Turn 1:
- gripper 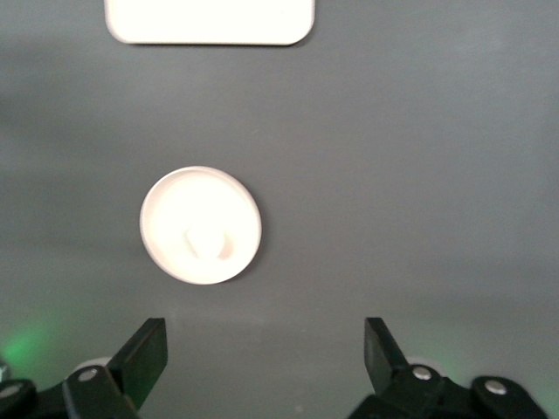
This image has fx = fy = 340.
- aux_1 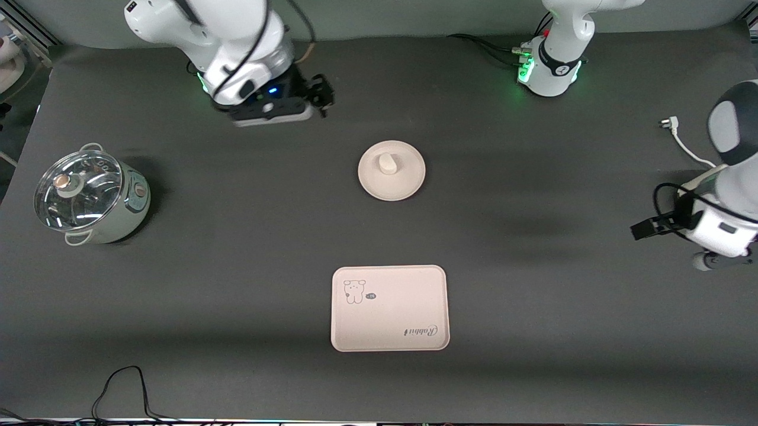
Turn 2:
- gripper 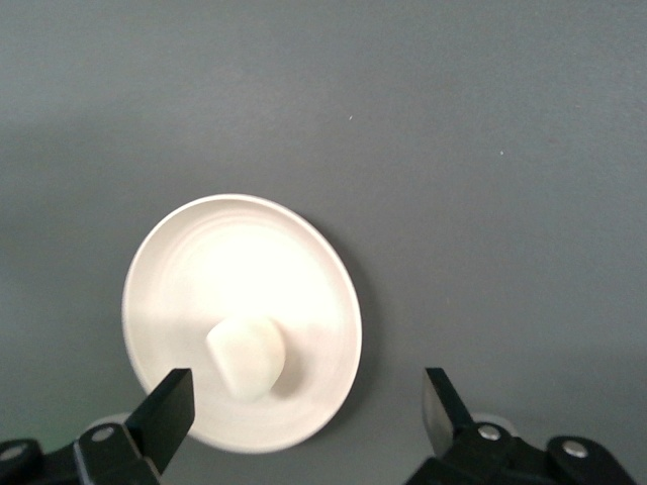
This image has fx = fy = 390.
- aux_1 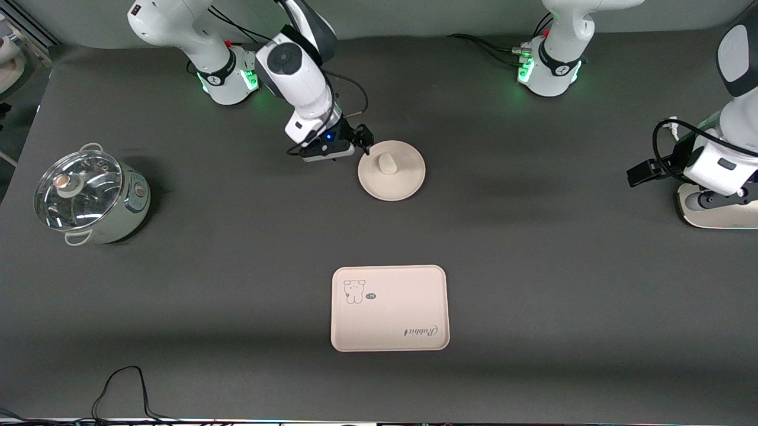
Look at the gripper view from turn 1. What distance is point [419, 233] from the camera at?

550 mm

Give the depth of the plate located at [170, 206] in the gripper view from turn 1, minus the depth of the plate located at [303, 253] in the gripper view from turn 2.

271 mm

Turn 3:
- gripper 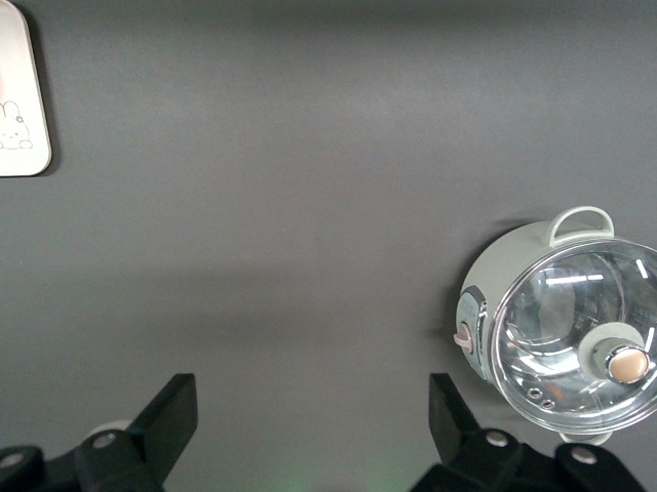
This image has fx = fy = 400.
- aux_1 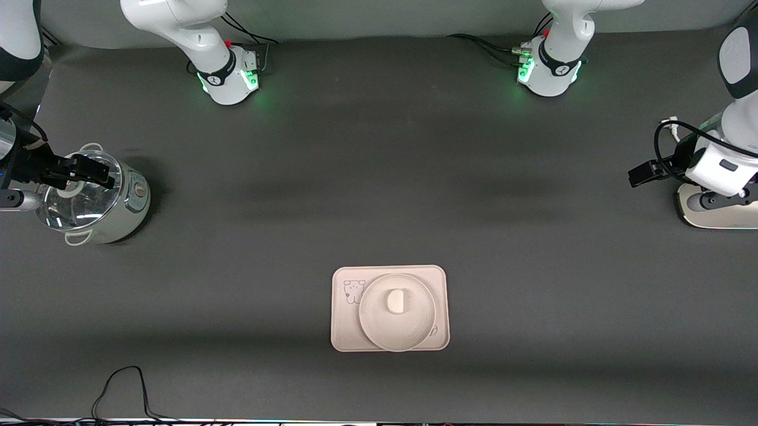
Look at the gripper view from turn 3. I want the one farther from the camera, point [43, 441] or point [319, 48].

point [43, 441]

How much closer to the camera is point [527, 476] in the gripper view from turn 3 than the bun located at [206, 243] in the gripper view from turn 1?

470 mm

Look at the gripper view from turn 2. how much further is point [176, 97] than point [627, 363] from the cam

66 mm

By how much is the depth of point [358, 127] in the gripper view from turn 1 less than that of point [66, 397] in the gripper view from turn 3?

105 mm

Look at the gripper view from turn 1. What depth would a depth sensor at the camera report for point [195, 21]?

503 mm

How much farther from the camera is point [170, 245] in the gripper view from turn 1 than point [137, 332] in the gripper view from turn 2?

259 mm

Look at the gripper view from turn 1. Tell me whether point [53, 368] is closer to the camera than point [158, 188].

no

